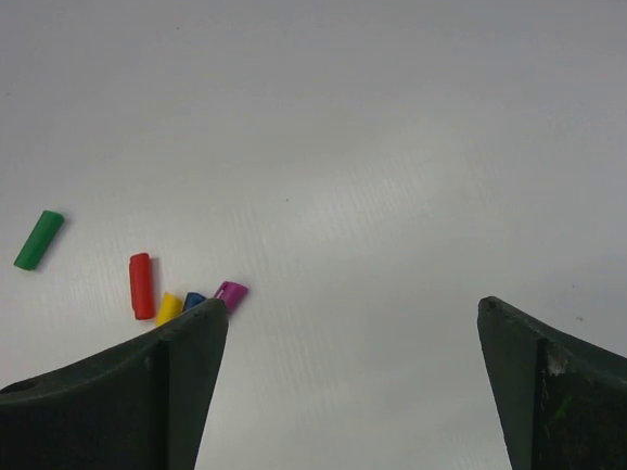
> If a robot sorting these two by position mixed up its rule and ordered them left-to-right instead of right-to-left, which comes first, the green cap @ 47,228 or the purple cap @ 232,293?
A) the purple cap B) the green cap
B
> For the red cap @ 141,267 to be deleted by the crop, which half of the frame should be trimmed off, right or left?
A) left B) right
A
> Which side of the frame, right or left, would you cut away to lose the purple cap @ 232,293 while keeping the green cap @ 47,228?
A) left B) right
B
